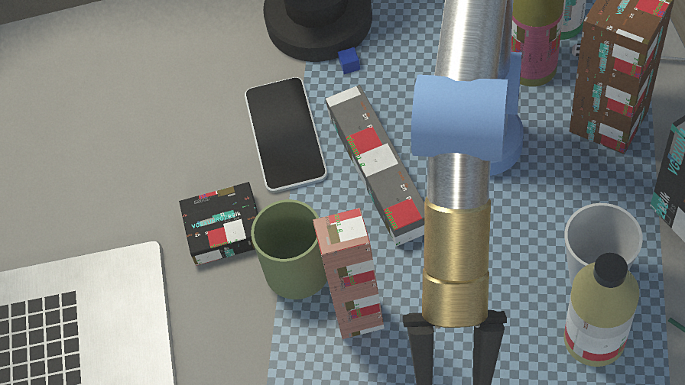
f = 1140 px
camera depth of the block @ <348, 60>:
5ft
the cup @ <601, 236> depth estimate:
4ft
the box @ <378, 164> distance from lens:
4ft
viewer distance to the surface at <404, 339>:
4ft
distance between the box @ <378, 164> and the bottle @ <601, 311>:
1ft
